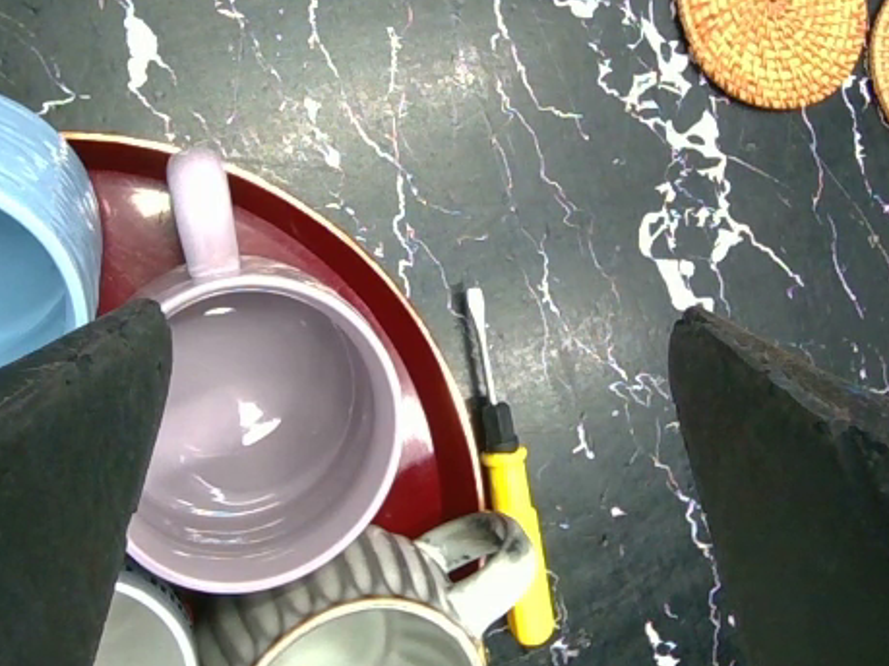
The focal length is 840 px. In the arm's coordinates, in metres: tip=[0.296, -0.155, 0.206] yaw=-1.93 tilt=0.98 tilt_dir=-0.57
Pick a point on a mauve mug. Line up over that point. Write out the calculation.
Mauve mug: at (277, 448)
Spot straight below the gripper: (318, 299)
Error right in the picture ≈ -0.005 m
Error up in the picture ≈ -0.051 m
Picture right, in the arm's axes = (cos(yaw), sin(yaw)) = (cos(-1.93), sin(-1.93)) = (-0.352, -0.936)
Picture up, in the arm's axes = (-sin(yaw), cos(yaw)) = (0.936, -0.352)
Move = error right × picture right + error up × picture up = -0.005 × (-0.352, -0.936) + (-0.051) × (0.936, -0.352) = (-0.046, 0.023) m
New position = tip + move = (0.296, -0.155) + (-0.046, 0.023) = (0.250, -0.132) m
Distance to move = √((-0.046)² + 0.023²) = 0.051 m
Lined up before moving (within 0.02 m)? 0.051 ≥ 0.02, so no
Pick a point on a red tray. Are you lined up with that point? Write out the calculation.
Red tray: at (436, 492)
Spot straight below the gripper: (318, 299)
Error right in the picture ≈ 0.063 m
Error up in the picture ≈ -0.080 m
Picture right, in the arm's axes = (cos(yaw), sin(yaw)) = (cos(-1.93), sin(-1.93)) = (-0.352, -0.936)
Picture up, in the arm's axes = (-sin(yaw), cos(yaw)) = (0.936, -0.352)
Move = error right × picture right + error up × picture up = 0.063 × (-0.352, -0.936) + (-0.080) × (0.936, -0.352) = (-0.097, -0.031) m
New position = tip + move = (0.296, -0.155) + (-0.097, -0.031) = (0.199, -0.186) m
Distance to move = √((-0.097)² + (-0.031)²) = 0.102 m
Lined up (within 0.02 m)? 0.102 ≥ 0.02, so no
